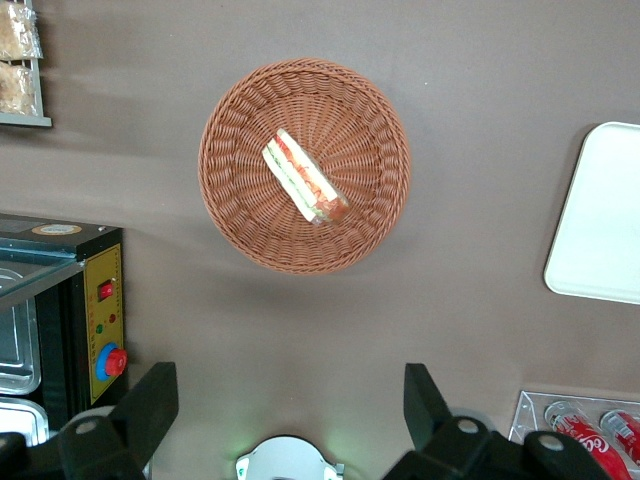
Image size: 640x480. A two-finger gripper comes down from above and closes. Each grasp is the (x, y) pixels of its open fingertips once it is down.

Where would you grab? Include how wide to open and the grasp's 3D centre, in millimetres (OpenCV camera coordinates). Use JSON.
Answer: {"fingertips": [[288, 208], [328, 165]], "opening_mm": 77, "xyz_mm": [-19, -74, 498]}

